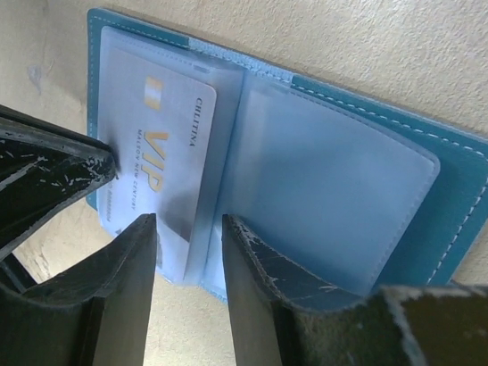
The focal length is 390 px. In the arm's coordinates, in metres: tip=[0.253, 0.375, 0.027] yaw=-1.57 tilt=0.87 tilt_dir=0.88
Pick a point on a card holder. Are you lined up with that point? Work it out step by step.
Card holder: at (365, 187)
Where the gripper would land if lowered vertically: (187, 225)
Gap right in the image ≈ 0.059 m
Gap up in the image ≈ 0.029 m
Image right, in the arm's axes = (cos(yaw), sin(yaw)) = (cos(-1.57), sin(-1.57)) = (0.001, -1.000)
Image up, in the arm's axes = (-sin(yaw), cos(yaw)) = (1.000, 0.001)
Move = gap right × image right + gap up × image up = 0.059 × (0.001, -1.000) + 0.029 × (1.000, 0.001) = (0.029, -0.059) m
Goal = tip + move = (0.253, 0.375) + (0.029, -0.059) = (0.282, 0.316) m
Length of the move = √(0.029² + (-0.059)²) = 0.066 m
Lined up (within 0.02 m)? 0.066 ≥ 0.02, so no
